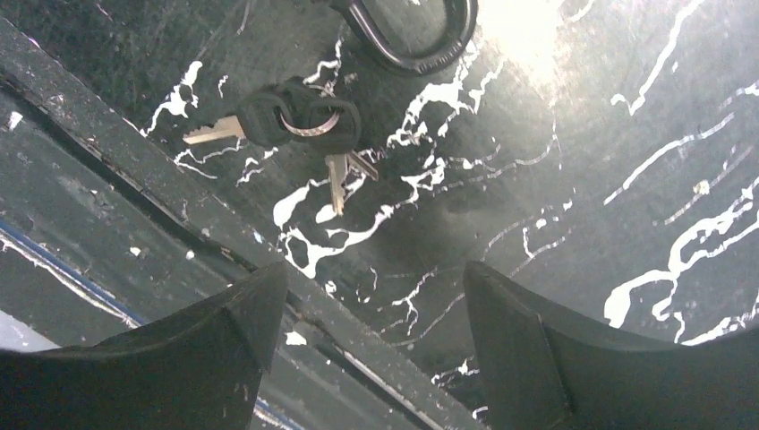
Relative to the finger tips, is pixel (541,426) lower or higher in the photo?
lower

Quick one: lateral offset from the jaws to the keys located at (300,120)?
24 mm left

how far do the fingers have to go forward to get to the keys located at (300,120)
52 mm

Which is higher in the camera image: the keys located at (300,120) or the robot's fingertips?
the keys located at (300,120)

